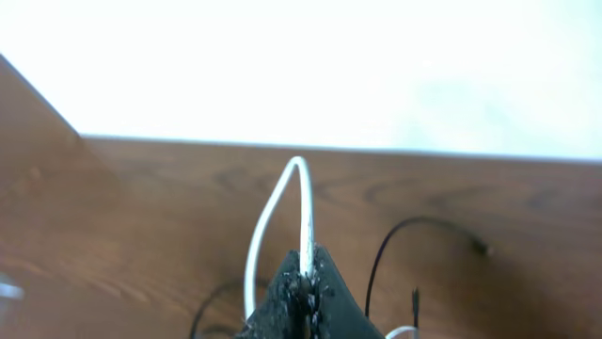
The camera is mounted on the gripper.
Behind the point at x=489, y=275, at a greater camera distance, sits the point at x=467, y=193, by 3.4 inches.
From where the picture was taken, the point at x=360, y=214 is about 19.5 inches away.
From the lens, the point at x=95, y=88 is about 26.2 inches away.
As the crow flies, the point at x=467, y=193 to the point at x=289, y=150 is 13.1 inches.
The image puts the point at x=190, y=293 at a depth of 18.2 inches.
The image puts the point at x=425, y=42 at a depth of 16.1 inches.
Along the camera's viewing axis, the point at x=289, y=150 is 24.8 inches out.
